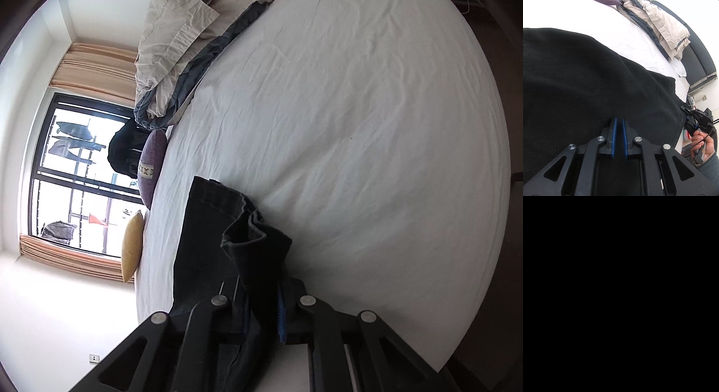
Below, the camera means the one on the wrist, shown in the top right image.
Find the distance between the black pants seen at [573, 84] and the spot at pixel [658, 151]. -> Roughly 0.108 meters
From the spot at pixel [569, 109], how far is the spot at pixel [656, 158]? -> Roughly 0.095 meters
Would the black pants seen at [573, 84] be more than 0.05 meters from the camera in this shot? True or false? -> True
